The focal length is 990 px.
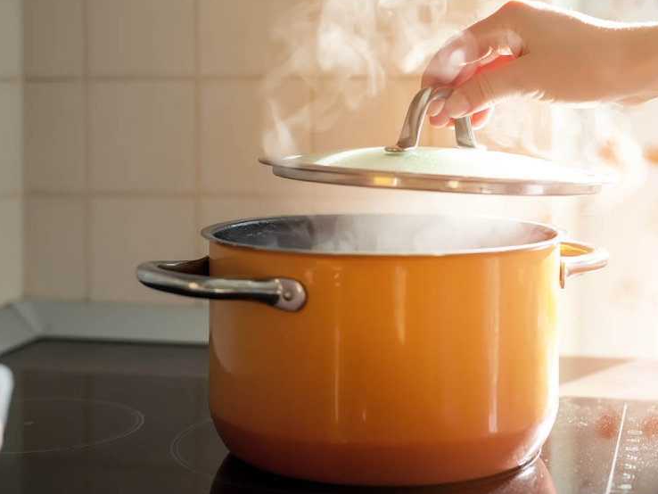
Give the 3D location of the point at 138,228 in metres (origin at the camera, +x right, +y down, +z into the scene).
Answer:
(-0.24, -0.02, 1.27)

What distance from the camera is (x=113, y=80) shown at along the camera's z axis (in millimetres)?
1252

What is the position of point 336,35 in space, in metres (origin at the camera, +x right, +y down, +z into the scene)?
(0.01, -0.25, 1.18)

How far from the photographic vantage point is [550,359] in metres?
0.73

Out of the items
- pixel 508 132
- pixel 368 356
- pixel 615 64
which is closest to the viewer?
pixel 368 356

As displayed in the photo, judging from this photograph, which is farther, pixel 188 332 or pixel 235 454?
pixel 188 332

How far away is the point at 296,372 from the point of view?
681mm

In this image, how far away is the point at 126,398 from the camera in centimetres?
97

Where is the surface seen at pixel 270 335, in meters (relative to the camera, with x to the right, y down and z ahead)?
(-0.04, 0.06, 0.69)

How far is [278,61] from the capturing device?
1.20 meters

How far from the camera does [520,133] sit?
115 cm

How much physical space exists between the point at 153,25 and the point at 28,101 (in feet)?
0.64

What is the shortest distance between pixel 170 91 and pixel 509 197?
1.44ft

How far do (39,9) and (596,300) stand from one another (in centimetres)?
105

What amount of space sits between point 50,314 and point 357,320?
0.73 meters

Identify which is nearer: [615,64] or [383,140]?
[615,64]

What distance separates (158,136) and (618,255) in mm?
880

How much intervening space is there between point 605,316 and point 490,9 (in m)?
0.80

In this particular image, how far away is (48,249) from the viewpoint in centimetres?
129

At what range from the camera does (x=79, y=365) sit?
111cm

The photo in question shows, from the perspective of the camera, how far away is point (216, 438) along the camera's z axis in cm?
84

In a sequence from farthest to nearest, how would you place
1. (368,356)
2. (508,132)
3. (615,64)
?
(508,132)
(615,64)
(368,356)

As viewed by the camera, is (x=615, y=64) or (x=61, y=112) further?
(x=61, y=112)
